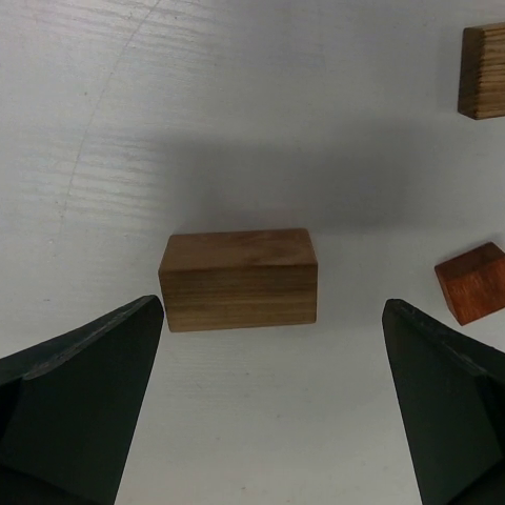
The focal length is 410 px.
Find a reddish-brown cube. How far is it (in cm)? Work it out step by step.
Position in the image: (477, 281)
Endpoints: (466, 253), (491, 312)
Size in pixels = √((491 − 466)² + (312 − 253)²) = 64 px
Physical size ≈ 3.1 cm
Distance from the camera = focal length × physical size ÷ size in pixels = 410 × 3.1 ÷ 64 = 19.9 cm
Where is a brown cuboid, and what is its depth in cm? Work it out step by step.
Position in the image: (241, 279)
Endpoints: (161, 284), (317, 276)
Size in pixels = √((317 − 161)² + (284 − 276)²) = 156 px
Physical size ≈ 5.8 cm
Distance from the camera = focal length × physical size ÷ size in pixels = 410 × 5.8 ÷ 156 = 15.2 cm
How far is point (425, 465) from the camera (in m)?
0.10
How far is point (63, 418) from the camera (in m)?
0.09
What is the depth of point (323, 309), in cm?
20.1
